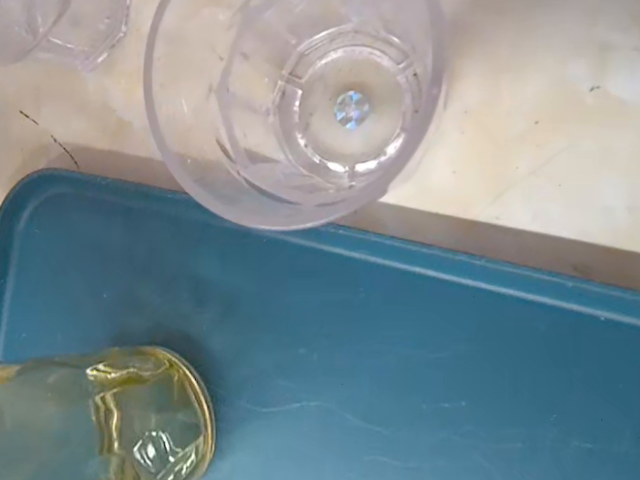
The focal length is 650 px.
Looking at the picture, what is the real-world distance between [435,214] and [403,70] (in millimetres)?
52

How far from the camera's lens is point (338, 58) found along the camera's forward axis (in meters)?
0.264

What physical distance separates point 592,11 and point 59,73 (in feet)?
0.732

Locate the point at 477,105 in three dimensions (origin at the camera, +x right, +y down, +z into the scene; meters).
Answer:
(0.053, -0.046, 0.252)

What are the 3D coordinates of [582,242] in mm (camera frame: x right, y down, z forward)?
(83, 0, 246)

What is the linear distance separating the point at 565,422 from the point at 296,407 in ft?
0.299

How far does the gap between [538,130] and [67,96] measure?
203 mm

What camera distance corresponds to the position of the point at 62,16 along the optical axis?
23.8 centimetres

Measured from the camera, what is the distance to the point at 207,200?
18.5cm

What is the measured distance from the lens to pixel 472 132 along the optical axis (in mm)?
253

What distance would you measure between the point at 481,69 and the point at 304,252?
90mm

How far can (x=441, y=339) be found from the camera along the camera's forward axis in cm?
25.3

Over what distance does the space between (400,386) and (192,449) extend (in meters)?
0.080

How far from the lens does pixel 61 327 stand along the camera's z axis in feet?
0.964

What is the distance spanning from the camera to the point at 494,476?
0.817 feet

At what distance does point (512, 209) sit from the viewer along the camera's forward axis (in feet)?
0.822

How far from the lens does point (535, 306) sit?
24.5 centimetres

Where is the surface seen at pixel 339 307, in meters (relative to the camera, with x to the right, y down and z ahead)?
(0.005, 0.024, 0.261)
